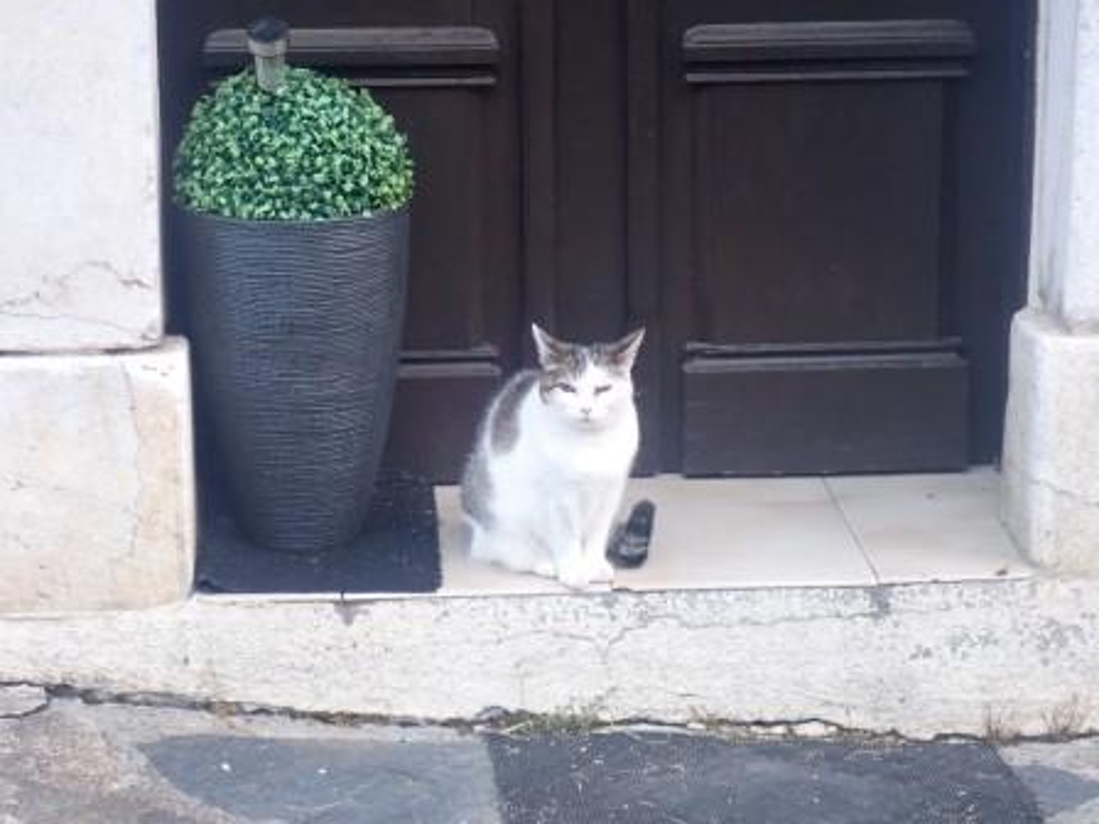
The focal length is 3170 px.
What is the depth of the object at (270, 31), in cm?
413.2
